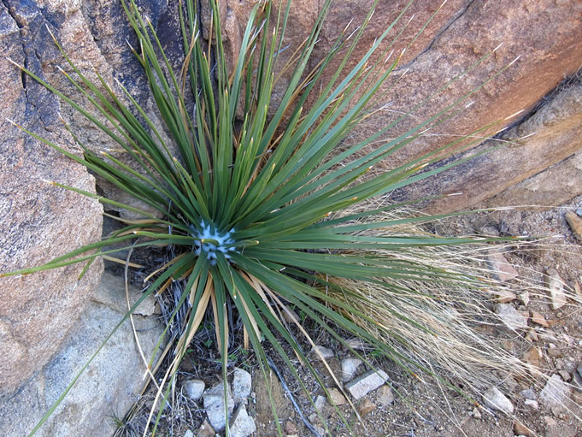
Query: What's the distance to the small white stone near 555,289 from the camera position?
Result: The camera is separated from the small white stone near 555,289 by 1.261 meters.
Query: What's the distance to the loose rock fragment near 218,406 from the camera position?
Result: The camera is separated from the loose rock fragment near 218,406 by 1.073 meters.
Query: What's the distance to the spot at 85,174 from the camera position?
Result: The camera is separated from the spot at 85,174 by 0.933 meters.
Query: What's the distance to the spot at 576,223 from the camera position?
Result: The camera is separated from the spot at 576,223 by 1.322 meters.
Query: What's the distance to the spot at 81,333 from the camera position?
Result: The camera is separated from the spot at 81,333 by 1.028 meters.
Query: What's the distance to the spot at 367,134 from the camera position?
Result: The camera is separated from the spot at 367,134 by 1.263 meters.
